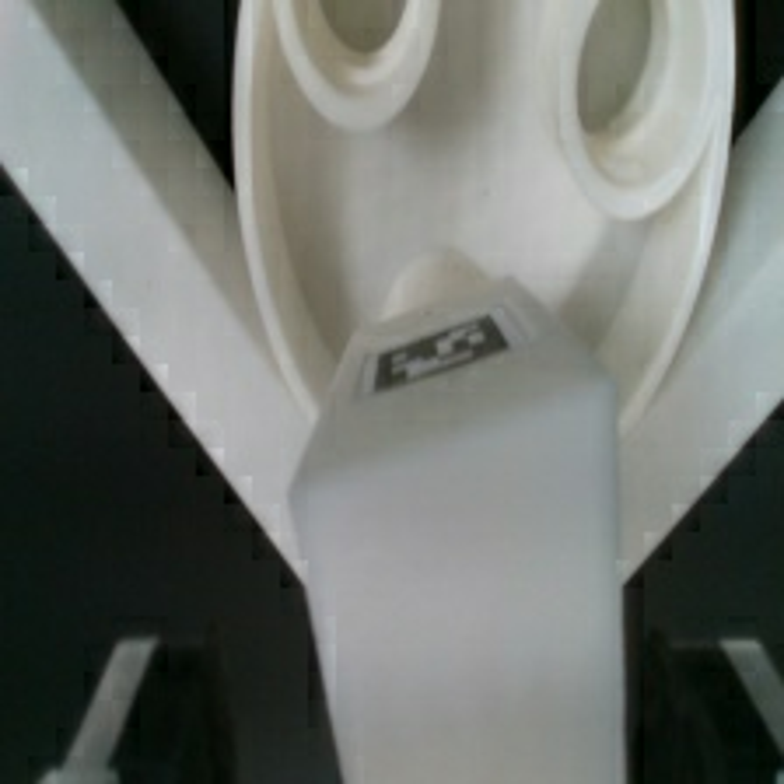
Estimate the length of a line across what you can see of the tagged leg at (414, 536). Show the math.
True size ≈ 3.6 cm
Edges: (300, 541), (615, 529)
Size in the image = sqrt((615 - 300)^2 + (541 - 529)^2) = 315 px
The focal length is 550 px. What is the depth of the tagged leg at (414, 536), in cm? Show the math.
Depth = focal length * true size / size in the image = 550 * 3.6 / 315 = 6.3 cm
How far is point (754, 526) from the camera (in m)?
0.173
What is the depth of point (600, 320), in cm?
14.6
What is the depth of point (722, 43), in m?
0.110
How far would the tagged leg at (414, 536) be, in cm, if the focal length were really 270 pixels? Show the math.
Depth = focal length * true size / size in the image = 270 * 3.6 / 315 = 3.1 cm
